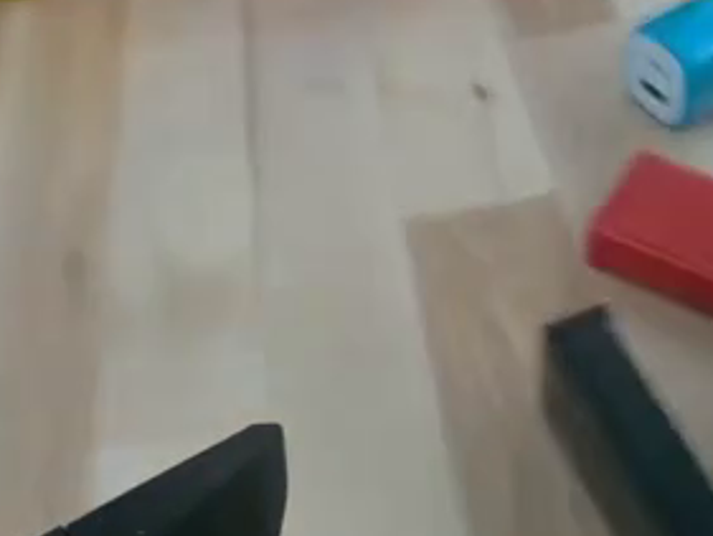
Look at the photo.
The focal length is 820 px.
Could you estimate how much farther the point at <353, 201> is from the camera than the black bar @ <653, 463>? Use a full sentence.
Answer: In this image, the point at <353, 201> is behind the black bar @ <653, 463> by roughly 10 cm.
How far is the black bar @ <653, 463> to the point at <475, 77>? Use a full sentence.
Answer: The Euclidean distance from the black bar @ <653, 463> to the point at <475, 77> measures 16 cm.
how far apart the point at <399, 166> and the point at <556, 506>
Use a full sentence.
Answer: A string stretched from the point at <399, 166> to the point at <556, 506> would measure 12 cm.
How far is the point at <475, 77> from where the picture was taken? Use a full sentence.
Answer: From the viewpoint of this photo, the point at <475, 77> is 28 cm away.
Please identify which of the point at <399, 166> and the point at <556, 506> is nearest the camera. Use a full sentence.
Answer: Weighing the point at <399, 166> against the point at <556, 506> for camera distance, the nearer is the point at <556, 506>.
